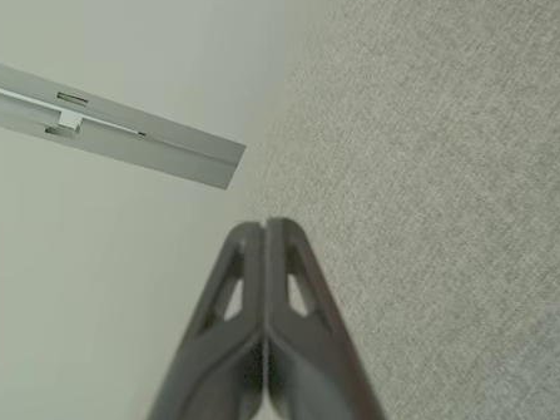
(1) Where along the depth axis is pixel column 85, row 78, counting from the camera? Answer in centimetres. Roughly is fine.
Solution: about 72 cm
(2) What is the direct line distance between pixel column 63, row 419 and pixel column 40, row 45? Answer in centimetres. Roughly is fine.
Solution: about 65 cm
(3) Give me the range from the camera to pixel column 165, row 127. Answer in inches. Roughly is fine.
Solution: about 31 in
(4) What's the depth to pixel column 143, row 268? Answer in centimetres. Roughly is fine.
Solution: about 89 cm
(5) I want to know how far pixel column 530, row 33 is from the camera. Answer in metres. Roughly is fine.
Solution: about 0.21 m
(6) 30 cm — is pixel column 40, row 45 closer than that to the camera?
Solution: no
